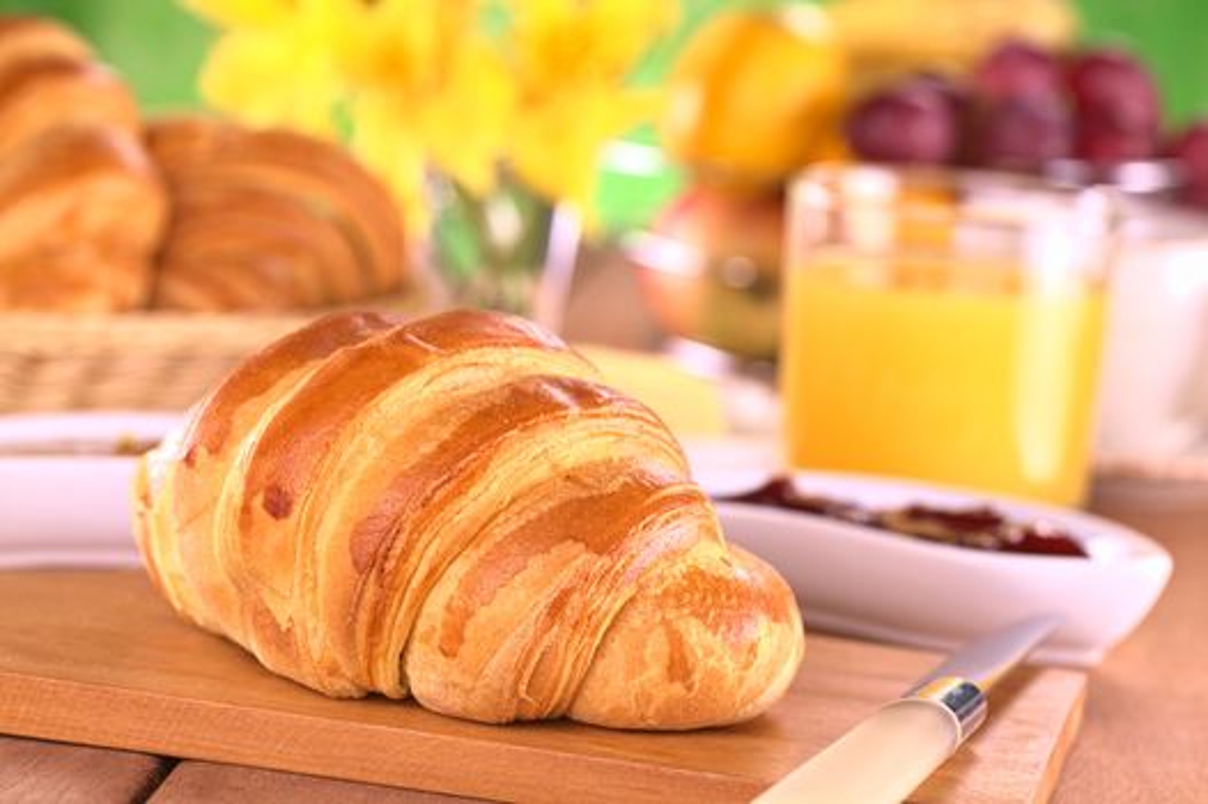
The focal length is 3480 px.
- Give me the direct distance from the red jam located at (926, 522) to the glass of orange juice located at (945, 327).
- Estimated: 14.6 cm.
- How far is the spot at pixel (949, 21) away from the butter located at (662, 389)?
- Around 37.7 cm, point to point.
- Is the spot at pixel (1009, 605) more remote from the camera than the butter?
- No.
- Verify: the white plate located at (942, 570) has smaller depth from the camera than the glass of orange juice located at (945, 327).
- Yes.
- What distance separates the red jam from the camera?
- The depth is 78.7 cm.
- What's the range from the camera to the croissant located at (462, 531)?
- Roughly 66.3 cm from the viewpoint.
